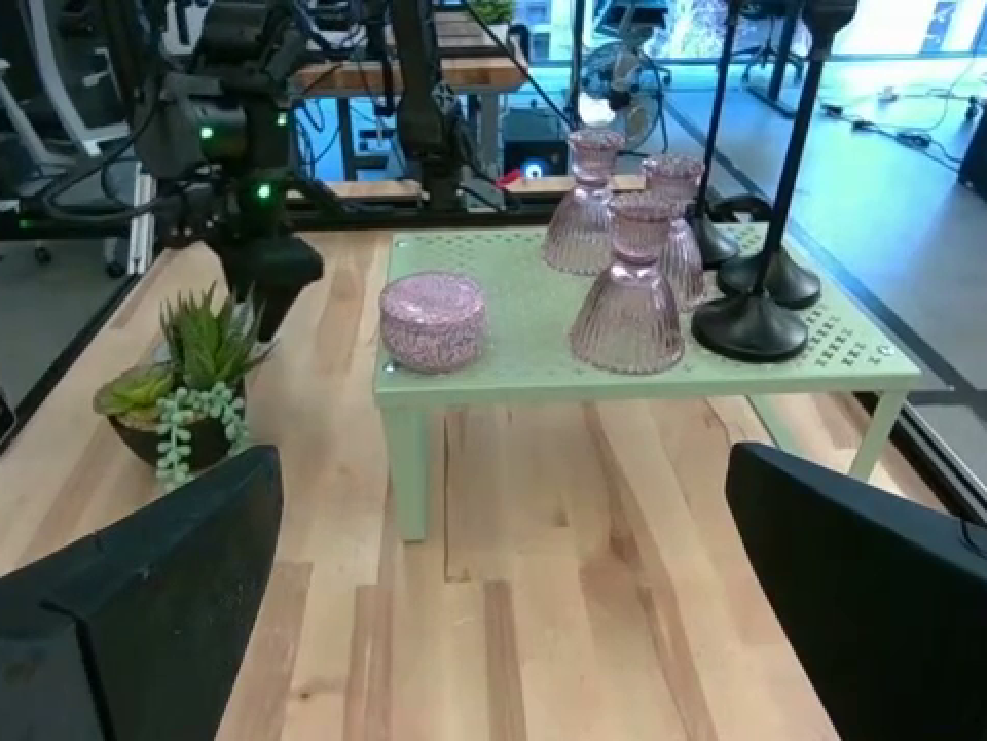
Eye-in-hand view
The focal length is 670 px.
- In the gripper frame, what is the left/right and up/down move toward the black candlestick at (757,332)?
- right: 16.8 centimeters / down: 6.3 centimeters
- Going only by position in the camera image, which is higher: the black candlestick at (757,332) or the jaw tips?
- the black candlestick at (757,332)
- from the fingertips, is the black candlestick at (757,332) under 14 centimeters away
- nope
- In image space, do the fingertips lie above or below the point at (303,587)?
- above
